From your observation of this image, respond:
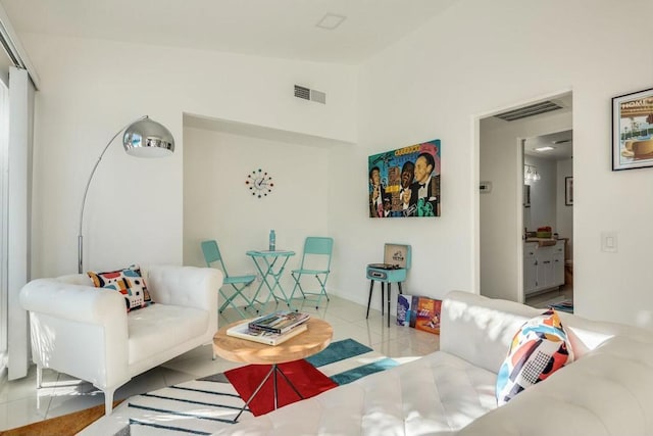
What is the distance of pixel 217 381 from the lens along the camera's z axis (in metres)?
2.45

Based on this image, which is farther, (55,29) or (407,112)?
(407,112)

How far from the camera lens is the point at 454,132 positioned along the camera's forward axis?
3381mm

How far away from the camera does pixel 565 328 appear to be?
1411 millimetres

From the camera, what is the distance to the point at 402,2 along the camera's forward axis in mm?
3166

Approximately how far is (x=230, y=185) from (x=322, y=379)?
2.85 m

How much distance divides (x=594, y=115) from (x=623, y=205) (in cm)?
65

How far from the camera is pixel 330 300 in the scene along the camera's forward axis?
480 cm

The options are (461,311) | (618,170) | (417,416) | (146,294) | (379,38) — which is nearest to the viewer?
(417,416)

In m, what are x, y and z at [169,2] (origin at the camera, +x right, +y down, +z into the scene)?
(-1.20, -1.65, 2.64)

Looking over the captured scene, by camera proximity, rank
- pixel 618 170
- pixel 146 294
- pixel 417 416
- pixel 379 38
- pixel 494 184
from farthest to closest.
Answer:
1. pixel 494 184
2. pixel 379 38
3. pixel 146 294
4. pixel 618 170
5. pixel 417 416

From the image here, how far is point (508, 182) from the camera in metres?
4.42

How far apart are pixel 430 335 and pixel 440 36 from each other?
3.02 meters

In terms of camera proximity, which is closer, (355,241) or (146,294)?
(146,294)

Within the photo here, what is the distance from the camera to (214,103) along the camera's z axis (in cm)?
365

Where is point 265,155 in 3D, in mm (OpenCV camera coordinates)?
(-842, -863, 4777)

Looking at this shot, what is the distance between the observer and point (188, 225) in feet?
13.7

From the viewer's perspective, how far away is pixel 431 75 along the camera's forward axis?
3617 millimetres

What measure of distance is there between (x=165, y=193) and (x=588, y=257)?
357 cm

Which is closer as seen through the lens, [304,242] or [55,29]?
[55,29]

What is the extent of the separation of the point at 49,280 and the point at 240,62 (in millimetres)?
2738

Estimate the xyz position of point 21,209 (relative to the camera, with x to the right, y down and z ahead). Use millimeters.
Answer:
(-2154, -58, 2436)

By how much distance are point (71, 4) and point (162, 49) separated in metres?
0.90
